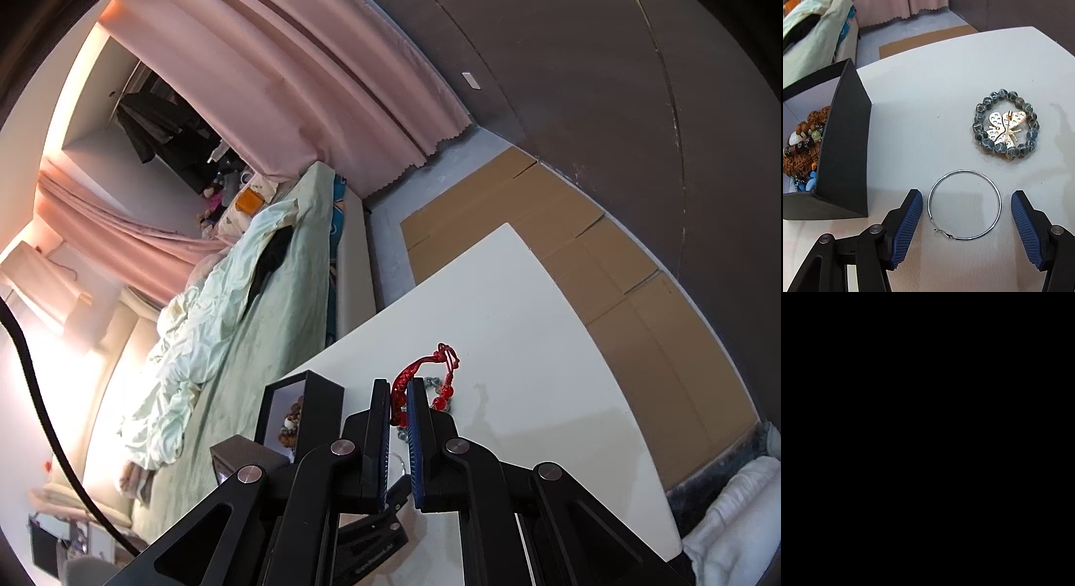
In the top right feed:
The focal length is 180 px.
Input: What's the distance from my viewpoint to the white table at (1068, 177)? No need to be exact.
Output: 11 cm.
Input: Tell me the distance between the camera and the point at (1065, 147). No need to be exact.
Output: 12 cm.
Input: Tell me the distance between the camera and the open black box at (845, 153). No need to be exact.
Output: 12 cm.
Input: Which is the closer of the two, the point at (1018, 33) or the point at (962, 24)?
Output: The point at (1018, 33).
